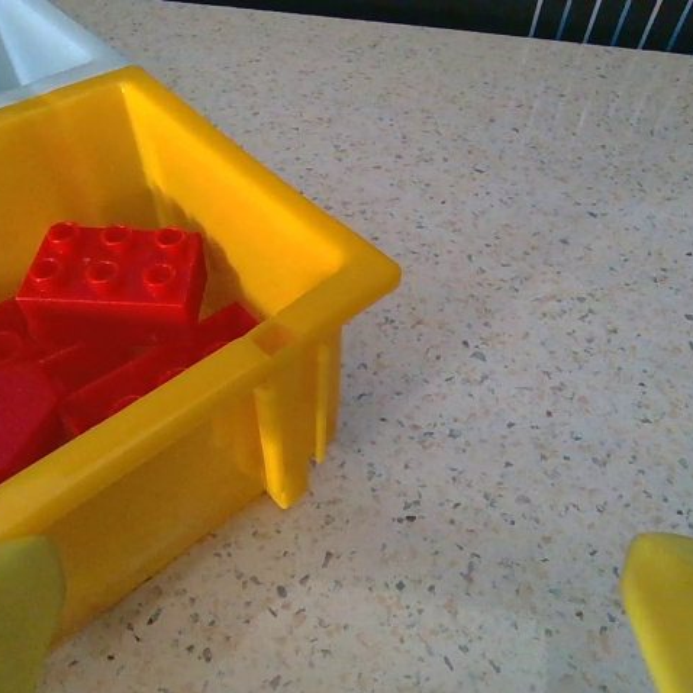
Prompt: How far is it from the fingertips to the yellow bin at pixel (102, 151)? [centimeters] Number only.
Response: 14.9

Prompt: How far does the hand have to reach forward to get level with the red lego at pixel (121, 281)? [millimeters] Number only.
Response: 87

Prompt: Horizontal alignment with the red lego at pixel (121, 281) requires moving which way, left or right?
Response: left

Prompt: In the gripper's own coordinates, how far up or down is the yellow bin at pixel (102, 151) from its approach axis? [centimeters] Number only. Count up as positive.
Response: 5.1

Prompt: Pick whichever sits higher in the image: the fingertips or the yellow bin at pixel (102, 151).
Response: the yellow bin at pixel (102, 151)

